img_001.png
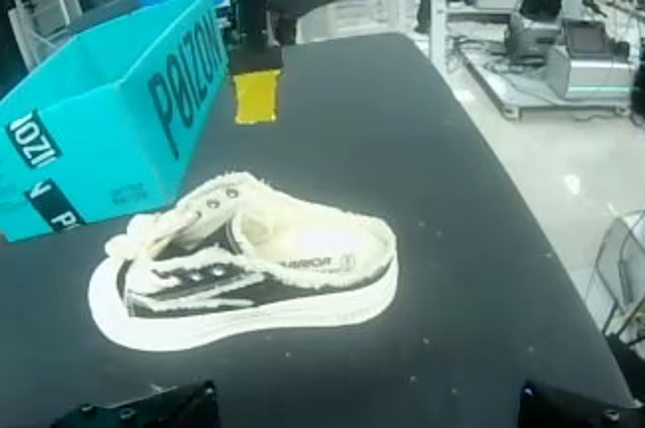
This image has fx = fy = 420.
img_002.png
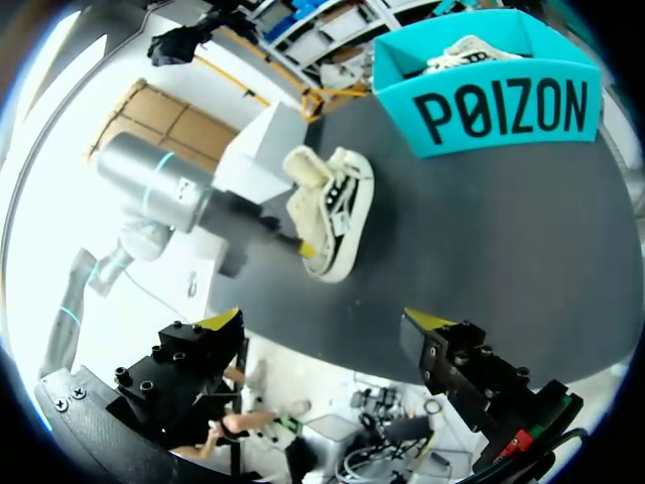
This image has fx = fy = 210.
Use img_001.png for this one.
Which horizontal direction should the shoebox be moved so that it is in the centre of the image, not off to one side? right
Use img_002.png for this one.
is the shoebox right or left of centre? right
